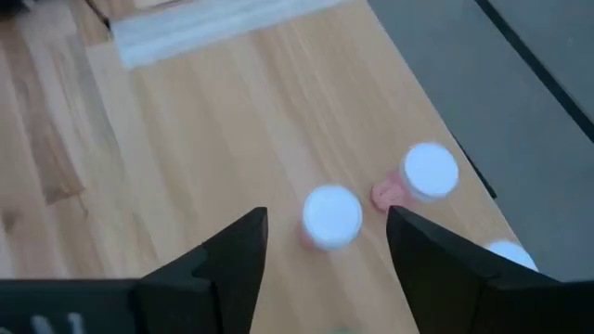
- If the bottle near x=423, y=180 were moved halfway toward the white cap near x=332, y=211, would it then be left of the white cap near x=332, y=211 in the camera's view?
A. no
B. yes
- A. no
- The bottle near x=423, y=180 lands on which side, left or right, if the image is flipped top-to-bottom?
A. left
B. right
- B. right
